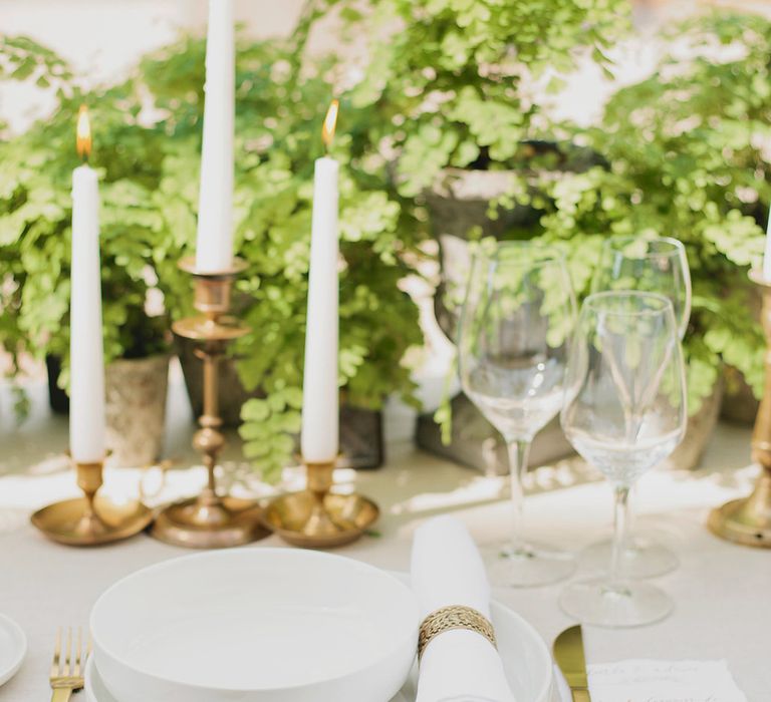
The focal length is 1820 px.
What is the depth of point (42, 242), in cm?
127.7
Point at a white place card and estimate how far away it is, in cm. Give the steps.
Pixel: (661, 681)
Edge pixels: (558, 679), (735, 683)
Apparent span = √((735 - 558)² + (683 - 679)²) = 177 px
Actual span ≈ 10.1 cm
Depth = focal length · actual span / apparent span = 1820 · 10.1 / 177 = 103.9 cm
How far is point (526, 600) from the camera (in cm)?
114.7
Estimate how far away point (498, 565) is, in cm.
119.0
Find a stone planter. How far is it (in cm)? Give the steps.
Pixel: (455, 262)
Edge pixels: (464, 171), (485, 472)
Apparent span = √((485 - 464)² + (472 - 171)²) = 302 px
Actual span ≈ 22.1 cm
Depth = focal length · actual span / apparent span = 1820 · 22.1 / 302 = 133.2 cm
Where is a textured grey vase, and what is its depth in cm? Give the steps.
Pixel: (136, 409)
Edge pixels: (130, 466), (141, 358)
Apparent span = √((141 - 130)² + (466 - 358)²) = 109 px
Actual span ≈ 8.0 cm
Depth = focal length · actual span / apparent span = 1820 · 8.0 / 109 = 133.6 cm
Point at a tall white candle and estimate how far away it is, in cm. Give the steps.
Pixel: (322, 315)
Edge pixels: (319, 462), (334, 104)
Apparent span = √((334 - 319)² + (462 - 104)²) = 358 px
Actual span ≈ 23.4 cm
Depth = focal length · actual span / apparent span = 1820 · 23.4 / 358 = 119.0 cm
